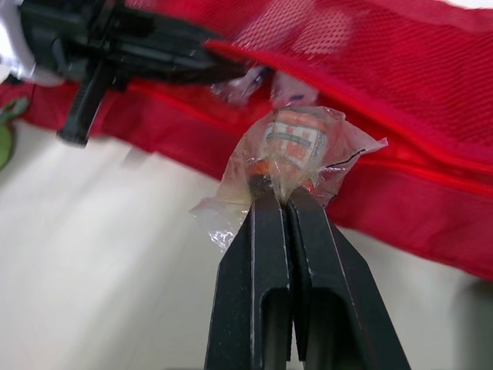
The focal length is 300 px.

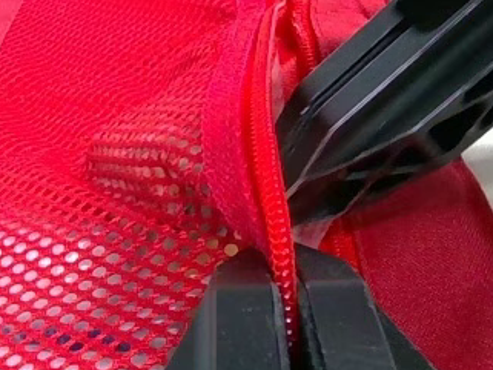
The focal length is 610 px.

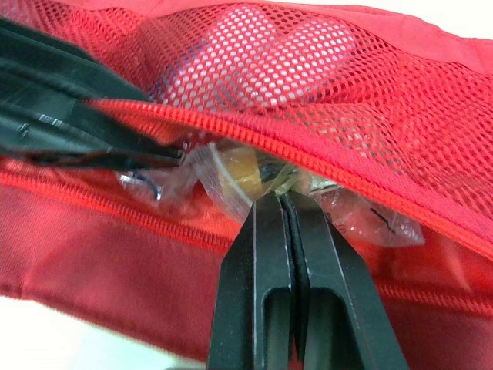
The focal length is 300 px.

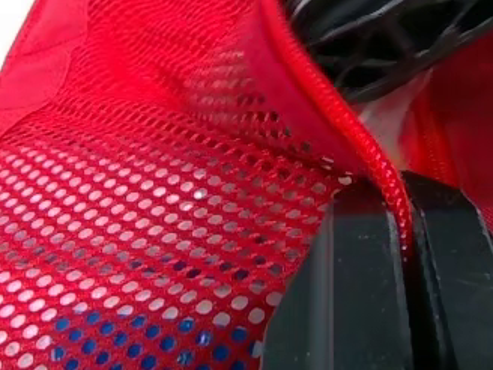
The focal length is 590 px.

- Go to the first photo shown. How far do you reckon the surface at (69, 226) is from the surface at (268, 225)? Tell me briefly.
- Just about 15.9 centimetres.
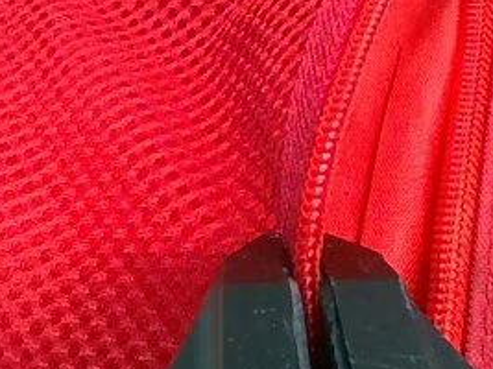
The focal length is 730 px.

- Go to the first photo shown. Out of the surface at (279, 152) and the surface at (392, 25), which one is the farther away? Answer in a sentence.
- The surface at (392, 25) lies farther out.
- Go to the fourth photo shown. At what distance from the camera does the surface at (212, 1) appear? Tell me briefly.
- 18.0 centimetres.
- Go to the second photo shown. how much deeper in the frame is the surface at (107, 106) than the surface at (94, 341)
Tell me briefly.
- About 6.8 centimetres.
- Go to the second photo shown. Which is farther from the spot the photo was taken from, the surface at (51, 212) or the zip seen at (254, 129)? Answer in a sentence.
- It's the surface at (51, 212).
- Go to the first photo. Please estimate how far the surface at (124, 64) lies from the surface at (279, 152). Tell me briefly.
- 10.6 centimetres
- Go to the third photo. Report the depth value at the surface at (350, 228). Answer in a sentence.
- The depth is 10.0 centimetres.
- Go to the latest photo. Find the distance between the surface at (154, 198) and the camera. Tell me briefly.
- Depth: 11.4 centimetres.
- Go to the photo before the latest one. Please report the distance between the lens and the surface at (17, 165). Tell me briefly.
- About 15.4 centimetres from the camera.
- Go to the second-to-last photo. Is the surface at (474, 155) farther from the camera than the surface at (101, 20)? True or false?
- False
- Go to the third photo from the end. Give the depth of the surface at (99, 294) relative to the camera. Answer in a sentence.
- It's about 10.1 centimetres away.
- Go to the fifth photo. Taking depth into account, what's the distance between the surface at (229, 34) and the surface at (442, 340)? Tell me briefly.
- Around 7.3 centimetres.
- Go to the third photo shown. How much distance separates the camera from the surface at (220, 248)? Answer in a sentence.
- Its depth is about 10.4 centimetres.
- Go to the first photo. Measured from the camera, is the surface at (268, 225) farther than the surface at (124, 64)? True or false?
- False
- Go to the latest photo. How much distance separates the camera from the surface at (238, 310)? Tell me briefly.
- About 7.0 centimetres.
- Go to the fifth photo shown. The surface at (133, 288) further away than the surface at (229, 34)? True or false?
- False
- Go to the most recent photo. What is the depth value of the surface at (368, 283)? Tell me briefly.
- Approximately 7.4 centimetres.
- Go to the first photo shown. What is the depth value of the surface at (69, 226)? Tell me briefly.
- 18.2 centimetres, roughly.
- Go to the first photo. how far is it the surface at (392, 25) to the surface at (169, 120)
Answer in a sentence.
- My estimate is 15.0 centimetres.
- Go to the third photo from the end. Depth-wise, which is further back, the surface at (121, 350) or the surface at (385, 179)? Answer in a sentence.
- The surface at (121, 350) is deeper.
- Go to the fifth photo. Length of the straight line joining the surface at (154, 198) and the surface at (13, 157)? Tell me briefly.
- Close to 3.1 centimetres.
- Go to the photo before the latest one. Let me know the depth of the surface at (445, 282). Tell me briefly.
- Maybe 6.1 centimetres.
